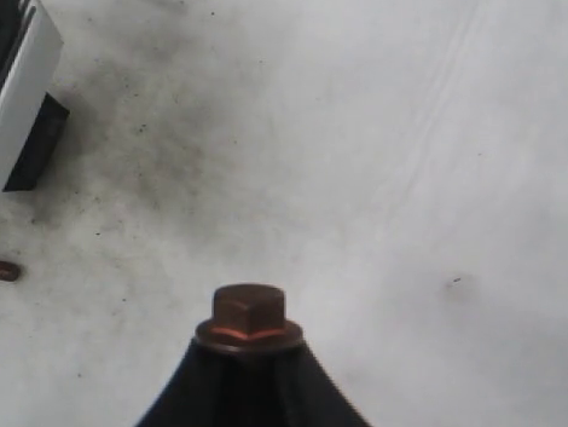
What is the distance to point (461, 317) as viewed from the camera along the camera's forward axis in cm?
28.1

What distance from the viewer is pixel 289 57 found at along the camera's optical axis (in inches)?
11.88

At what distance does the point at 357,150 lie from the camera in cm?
29.4

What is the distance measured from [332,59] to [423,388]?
0.164 meters

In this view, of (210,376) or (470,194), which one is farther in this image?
(470,194)

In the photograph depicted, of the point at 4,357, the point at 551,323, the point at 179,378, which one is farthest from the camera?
the point at 4,357

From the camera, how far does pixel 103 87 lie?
1.025 feet

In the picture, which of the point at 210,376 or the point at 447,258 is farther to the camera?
the point at 447,258

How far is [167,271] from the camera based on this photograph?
30.0 centimetres

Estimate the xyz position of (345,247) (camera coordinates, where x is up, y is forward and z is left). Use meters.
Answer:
(-0.016, 0.290, -0.030)

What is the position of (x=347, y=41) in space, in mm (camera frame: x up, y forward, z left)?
(86, 299, -32)

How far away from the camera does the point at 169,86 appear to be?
308 millimetres

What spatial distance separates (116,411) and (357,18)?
23.2 cm

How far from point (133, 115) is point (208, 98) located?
0.041 meters

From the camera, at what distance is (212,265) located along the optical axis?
0.975ft

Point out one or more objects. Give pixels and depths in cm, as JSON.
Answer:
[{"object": "bolt", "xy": [248, 311], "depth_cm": 10.4}]

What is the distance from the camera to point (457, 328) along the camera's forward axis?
28.1 cm

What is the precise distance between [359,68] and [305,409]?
235mm
